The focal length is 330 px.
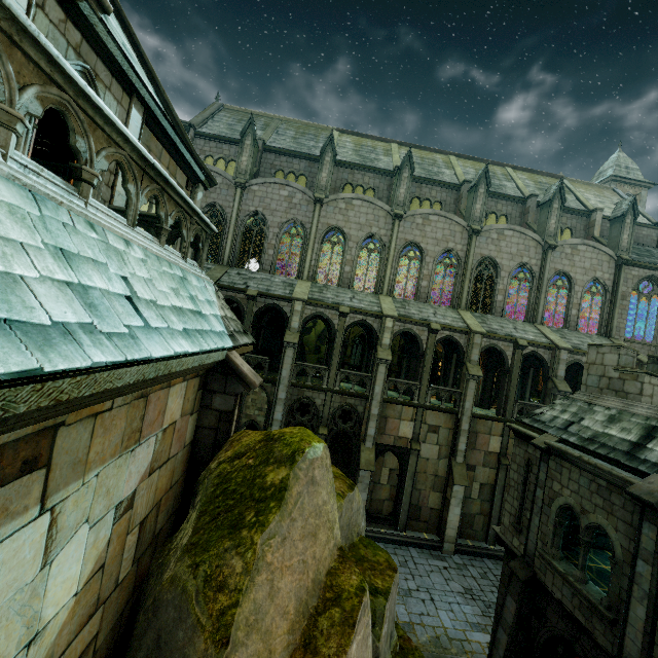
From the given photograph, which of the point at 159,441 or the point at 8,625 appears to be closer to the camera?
the point at 8,625

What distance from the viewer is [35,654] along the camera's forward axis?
2.86 meters

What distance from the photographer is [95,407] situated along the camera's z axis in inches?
121

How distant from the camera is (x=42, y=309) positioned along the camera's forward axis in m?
2.21

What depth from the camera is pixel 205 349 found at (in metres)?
4.82

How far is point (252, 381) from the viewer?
6254 millimetres

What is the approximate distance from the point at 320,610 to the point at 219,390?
3783mm

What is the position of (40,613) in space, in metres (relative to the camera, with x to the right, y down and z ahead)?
(-2.48, 2.45, 2.83)

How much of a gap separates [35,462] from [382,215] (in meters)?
25.3

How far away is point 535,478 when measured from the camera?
1173 centimetres

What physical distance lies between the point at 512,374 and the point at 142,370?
23678 millimetres

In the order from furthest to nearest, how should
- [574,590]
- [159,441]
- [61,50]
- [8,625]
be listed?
[574,590]
[61,50]
[159,441]
[8,625]

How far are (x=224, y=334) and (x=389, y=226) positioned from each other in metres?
21.2

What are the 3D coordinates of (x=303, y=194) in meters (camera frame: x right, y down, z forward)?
(-1.89, -10.08, 24.72)

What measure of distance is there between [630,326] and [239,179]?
3665 cm

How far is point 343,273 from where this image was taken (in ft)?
81.4

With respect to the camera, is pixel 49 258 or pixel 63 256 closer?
pixel 49 258

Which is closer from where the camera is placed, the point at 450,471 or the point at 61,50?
the point at 61,50

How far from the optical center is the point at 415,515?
2153 cm

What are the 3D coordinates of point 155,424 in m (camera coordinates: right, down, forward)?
(-2.35, 1.29, 4.46)

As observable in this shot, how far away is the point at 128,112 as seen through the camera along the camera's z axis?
294 inches

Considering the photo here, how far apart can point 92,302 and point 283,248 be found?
39.2 meters

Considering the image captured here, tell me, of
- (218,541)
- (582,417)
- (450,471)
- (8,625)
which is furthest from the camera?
(450,471)
